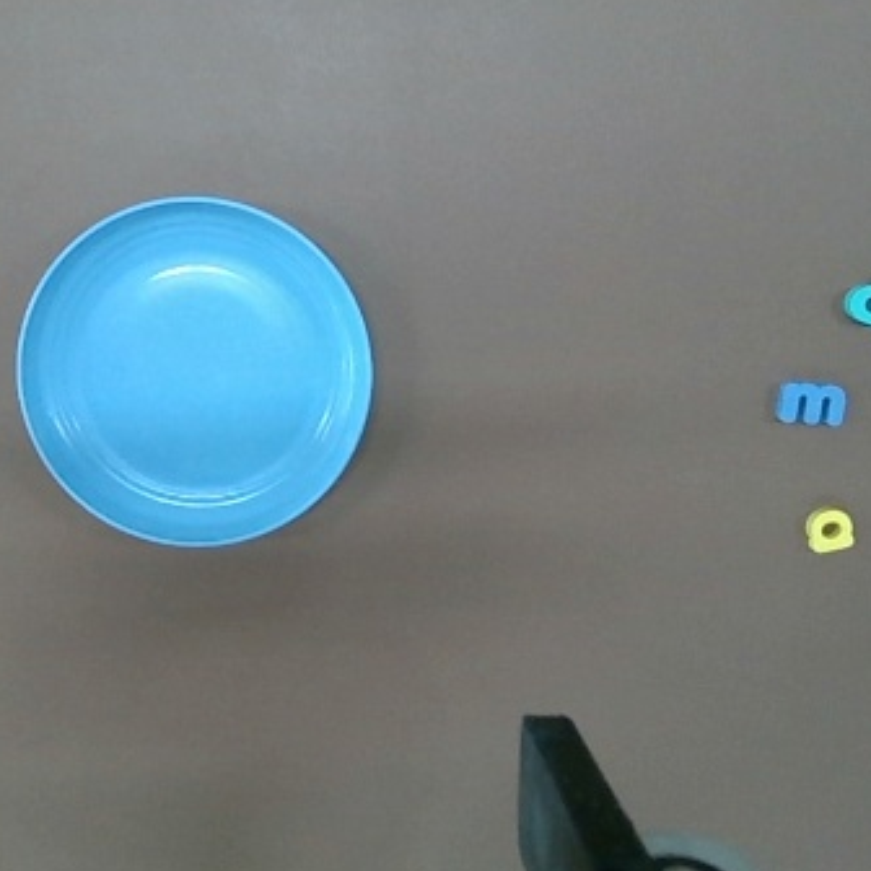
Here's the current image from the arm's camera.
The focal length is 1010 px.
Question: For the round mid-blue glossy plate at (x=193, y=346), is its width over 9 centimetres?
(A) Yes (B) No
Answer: A

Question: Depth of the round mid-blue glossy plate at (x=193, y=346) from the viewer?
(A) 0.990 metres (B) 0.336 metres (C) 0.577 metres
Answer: C

